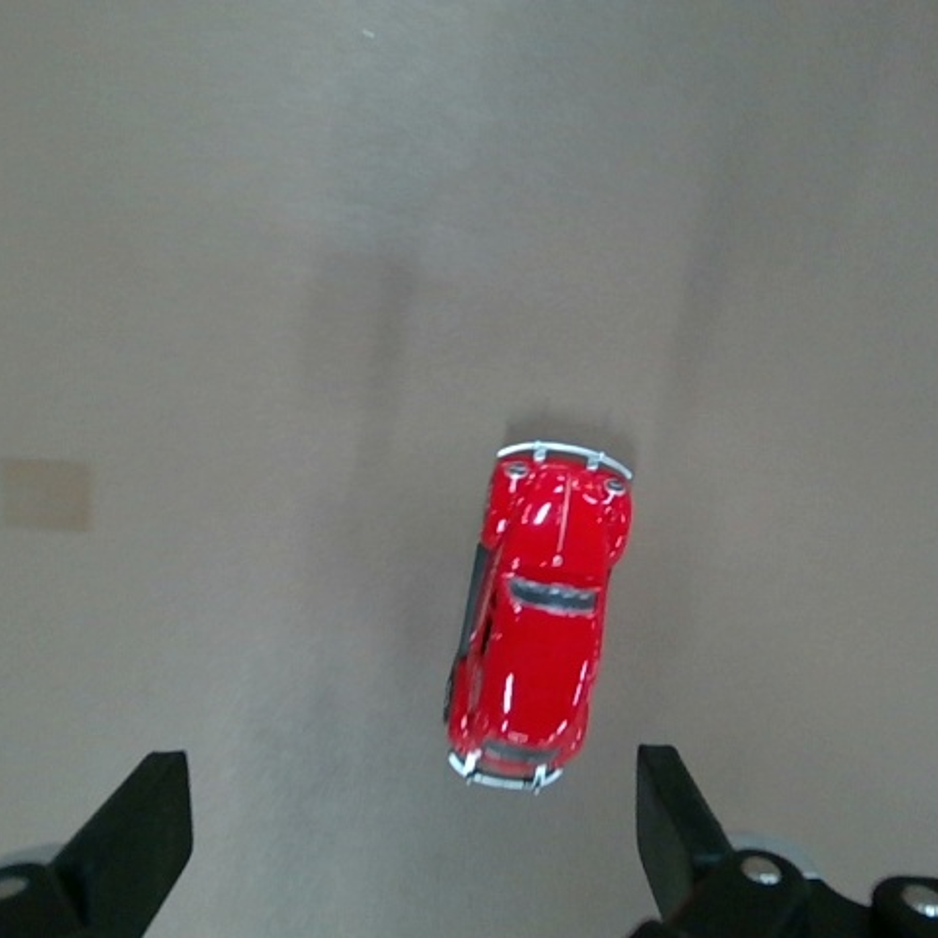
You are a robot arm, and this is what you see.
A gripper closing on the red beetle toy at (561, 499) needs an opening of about 0.046 meters.
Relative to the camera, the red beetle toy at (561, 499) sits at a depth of 0.235 meters.
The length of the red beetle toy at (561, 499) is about 0.117 meters.
